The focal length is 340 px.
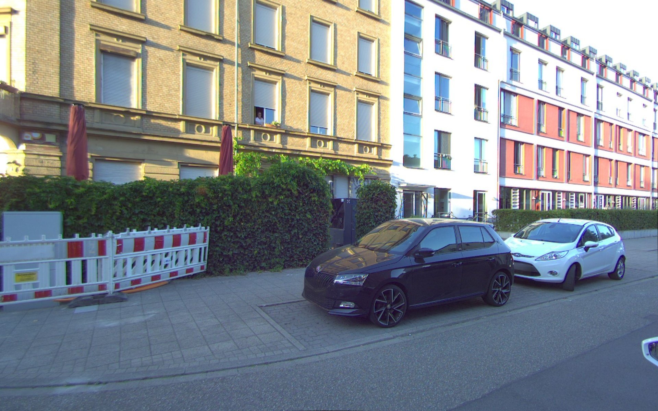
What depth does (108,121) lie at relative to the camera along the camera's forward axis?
12592 millimetres

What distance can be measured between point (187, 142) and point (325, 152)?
649 cm

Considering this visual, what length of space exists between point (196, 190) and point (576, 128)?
118ft

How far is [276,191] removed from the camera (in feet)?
28.0

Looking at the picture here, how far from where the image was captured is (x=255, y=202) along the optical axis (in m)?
8.26

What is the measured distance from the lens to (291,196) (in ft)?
28.5

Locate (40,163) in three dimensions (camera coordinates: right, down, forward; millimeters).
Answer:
(-9922, -1465, 11524)

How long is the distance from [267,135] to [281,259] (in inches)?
339

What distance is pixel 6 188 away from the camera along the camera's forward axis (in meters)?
5.93

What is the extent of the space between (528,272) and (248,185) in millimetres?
6631

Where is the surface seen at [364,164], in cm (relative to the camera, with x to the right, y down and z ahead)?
(179, -225, 1837)

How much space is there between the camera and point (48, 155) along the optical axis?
38.2 ft

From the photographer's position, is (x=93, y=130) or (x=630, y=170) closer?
(x=93, y=130)

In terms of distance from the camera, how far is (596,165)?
1311 inches

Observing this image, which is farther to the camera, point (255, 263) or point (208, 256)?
point (255, 263)

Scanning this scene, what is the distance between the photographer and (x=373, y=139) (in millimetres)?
18779

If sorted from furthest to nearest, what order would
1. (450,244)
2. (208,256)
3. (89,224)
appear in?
(208,256) > (89,224) > (450,244)

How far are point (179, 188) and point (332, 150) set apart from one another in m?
10.8

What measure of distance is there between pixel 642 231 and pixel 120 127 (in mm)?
29395

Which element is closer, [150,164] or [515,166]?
[150,164]

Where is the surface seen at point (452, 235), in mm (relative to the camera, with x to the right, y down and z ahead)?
(2030, 447, 5654)

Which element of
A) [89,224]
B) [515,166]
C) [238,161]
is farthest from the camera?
[515,166]

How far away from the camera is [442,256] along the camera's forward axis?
17.3 feet
